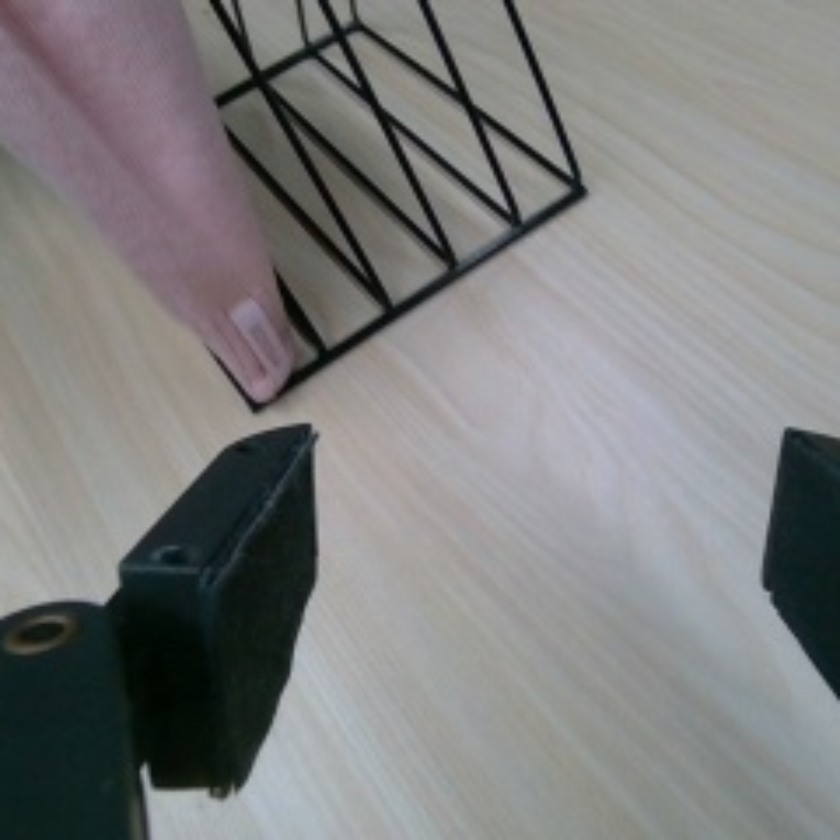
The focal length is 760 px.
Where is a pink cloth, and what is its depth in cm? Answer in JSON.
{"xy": [68, 75], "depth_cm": 19.9}
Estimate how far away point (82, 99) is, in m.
0.203
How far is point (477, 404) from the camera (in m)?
0.269
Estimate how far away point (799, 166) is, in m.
0.302
